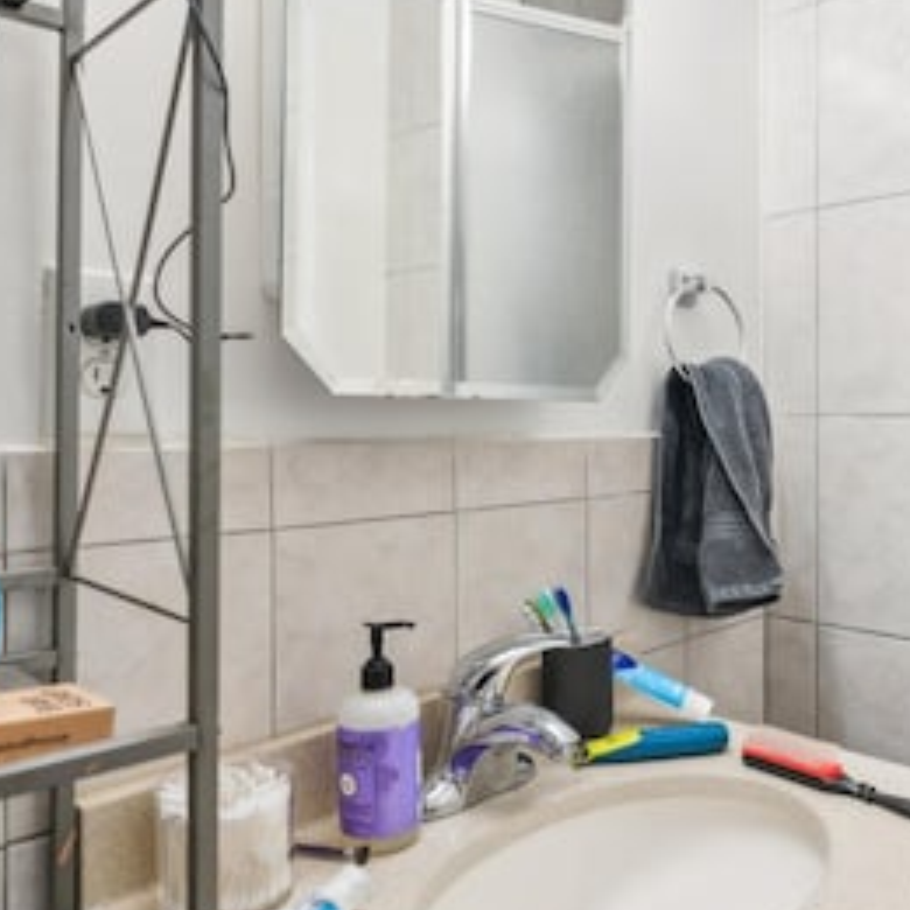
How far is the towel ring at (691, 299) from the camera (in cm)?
129.8
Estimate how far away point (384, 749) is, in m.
0.81
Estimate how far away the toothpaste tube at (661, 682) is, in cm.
109.5
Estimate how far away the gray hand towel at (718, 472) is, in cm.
121.5
